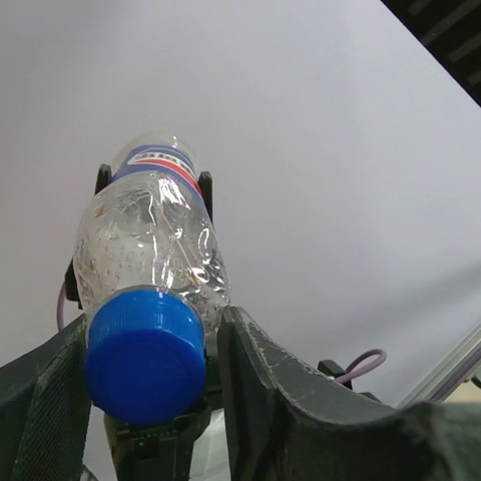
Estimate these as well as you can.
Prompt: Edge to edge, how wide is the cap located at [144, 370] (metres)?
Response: 0.031

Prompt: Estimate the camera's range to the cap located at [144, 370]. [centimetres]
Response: 11.3

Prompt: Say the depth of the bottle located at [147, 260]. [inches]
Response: 5.6

